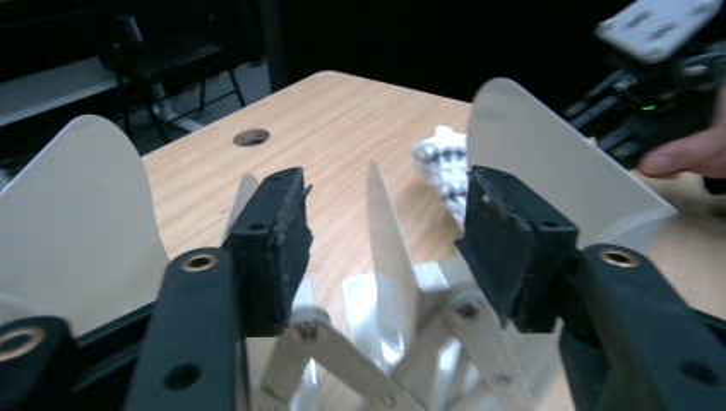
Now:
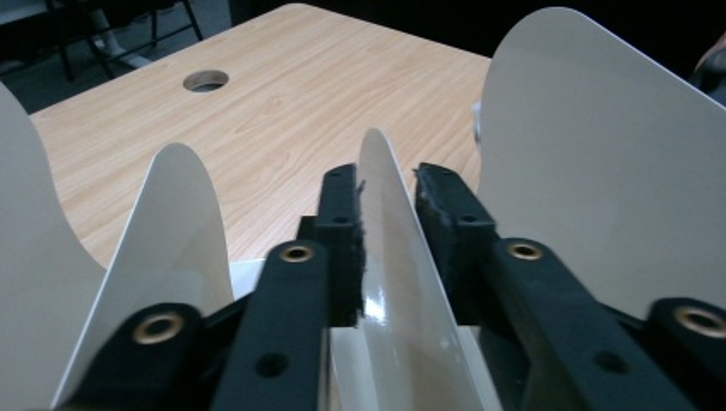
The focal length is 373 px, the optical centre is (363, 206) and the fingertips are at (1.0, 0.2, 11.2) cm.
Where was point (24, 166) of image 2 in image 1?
[138, 198]
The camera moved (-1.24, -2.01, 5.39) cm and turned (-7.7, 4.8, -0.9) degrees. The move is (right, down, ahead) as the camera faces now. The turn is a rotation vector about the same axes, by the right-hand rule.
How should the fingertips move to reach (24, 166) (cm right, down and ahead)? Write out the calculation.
Same point in image 1: (138, 198)
Lens distortion: small
With the camera's turn undone = (138, 198) rotated by (7.7, -4.8, 0.9) degrees = (90, 141)
Parallax in x = 90 − 24 = 66 px
Pixels from centre = 90 − 363 = -273 px
Depth = (focal length × move right − pixels from centre × move ahead) / parallax = (373 × (-1.24) − (-273) × 5.39) / 66 = (-462.52 − (-1471.47)) / 66 = 1008.95 / 66 = 15.3 cm
Right of the camera = (x − centre x) × depth / focal length = (24 − 363) × 15.3 / 373 = -13.9 cm
Down from the camera = (y − centre y) × depth / focal length = (166 − 206) × 15.3 / 373 = -1.6 cm
Offset = (right, down, depth) − fingertips = (-13.9, -1.6, 15.3) − (1.0, 0.2, 11.2) = (-14.9, -1.8, 4.1) cm
Is that point where the fingertips would close? no
